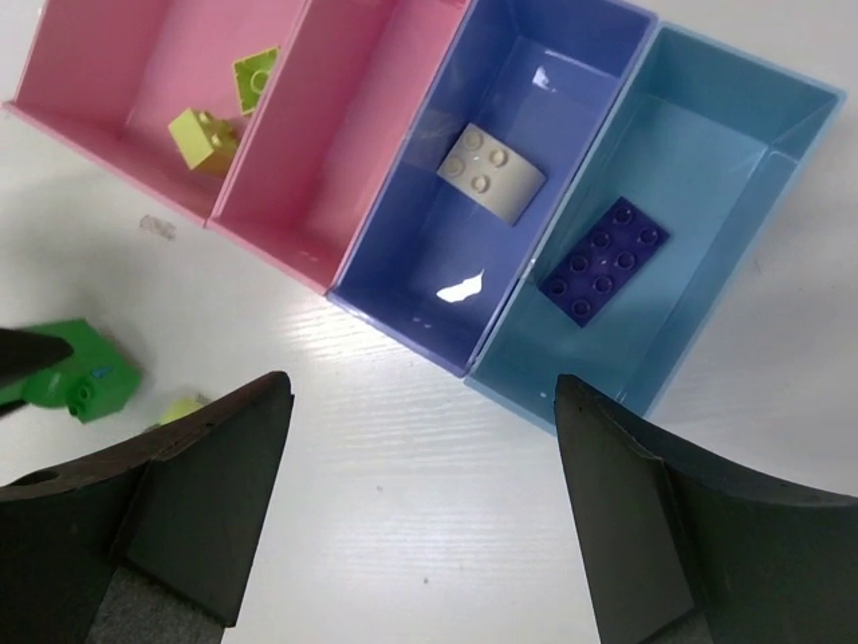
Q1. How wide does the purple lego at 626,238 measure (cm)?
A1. Somewhere near 3.2cm.

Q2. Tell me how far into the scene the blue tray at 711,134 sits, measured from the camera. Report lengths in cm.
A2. The depth is 26.4cm.

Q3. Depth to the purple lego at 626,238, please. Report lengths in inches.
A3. The purple lego at 626,238 sits about 10.7in away.

